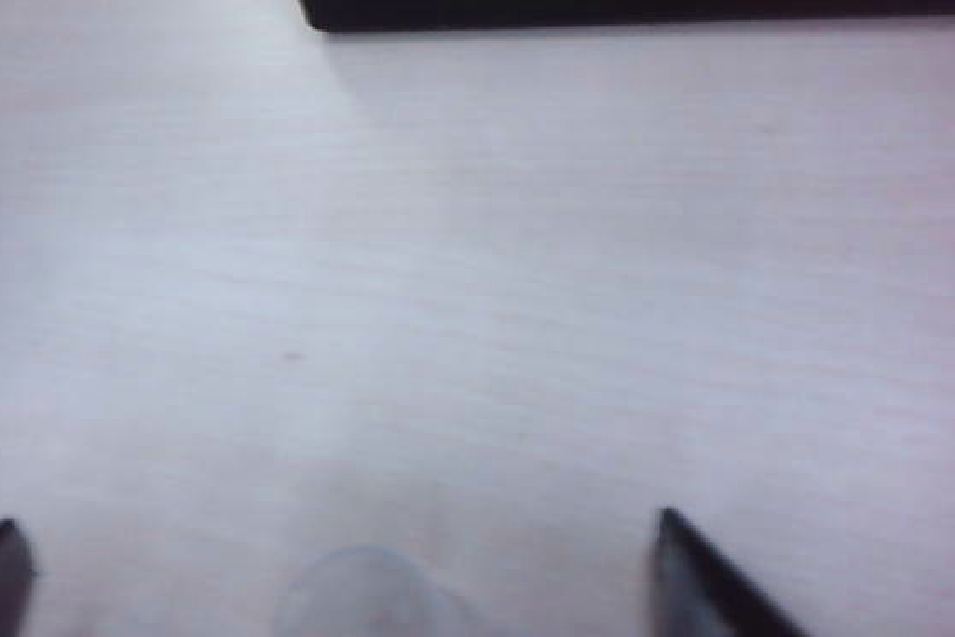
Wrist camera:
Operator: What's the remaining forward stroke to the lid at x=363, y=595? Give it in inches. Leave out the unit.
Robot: 0.2
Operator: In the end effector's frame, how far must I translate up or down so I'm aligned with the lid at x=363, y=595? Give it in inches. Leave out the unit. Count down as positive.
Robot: 0.9
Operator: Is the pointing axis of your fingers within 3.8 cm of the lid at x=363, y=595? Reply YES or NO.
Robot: YES
